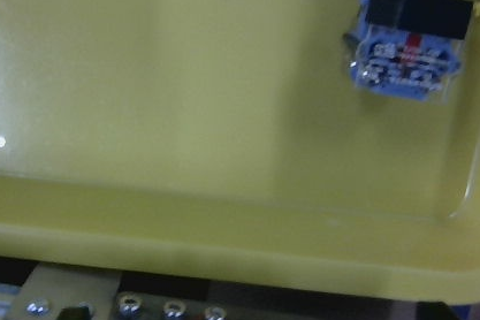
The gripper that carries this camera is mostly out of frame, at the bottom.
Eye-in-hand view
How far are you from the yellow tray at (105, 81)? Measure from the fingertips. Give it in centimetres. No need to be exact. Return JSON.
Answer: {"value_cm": 12}
